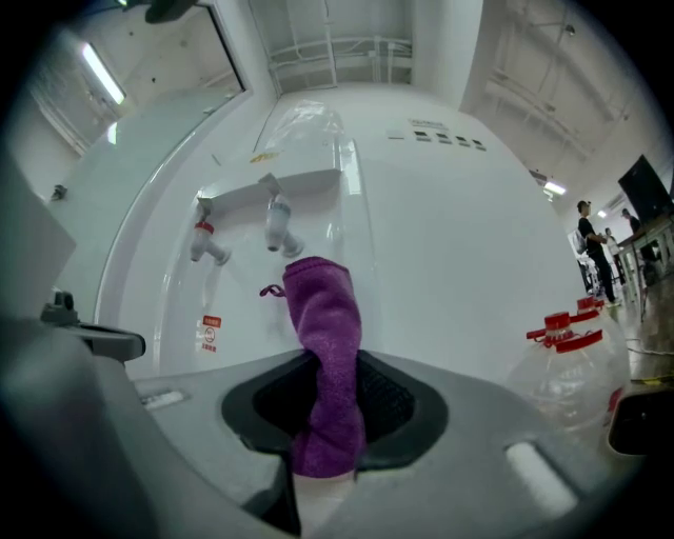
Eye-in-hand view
**Question:** Distance from the surface at (314, 318) to the grey tap at (277, 223)?
A) 19 centimeters
B) 5 centimeters
C) 36 centimeters
D) 10 centimeters
**Answer:** D

**Question:** Which is the more distant of the grey tap at (277, 223) and the cloth at (326, 358)?
A) the cloth
B) the grey tap
**Answer:** B

**Question:** What depth does the camera see the surface at (299, 279) at?
A) 21 centimeters
B) 42 centimeters
C) 11 centimeters
D) 83 centimeters
**Answer:** C

**Question:** Of the surface at (278, 295) and the surface at (282, 128), which sits deeper in the scene?
A) the surface at (282, 128)
B) the surface at (278, 295)
**Answer:** A

**Question:** Which one's further back, the surface at (374, 186) or the surface at (314, 318)?
A) the surface at (374, 186)
B) the surface at (314, 318)
**Answer:** A

**Question:** checking depth order, the surface at (255, 278) or the surface at (295, 360) nearer the camera?
A) the surface at (295, 360)
B) the surface at (255, 278)
**Answer:** A

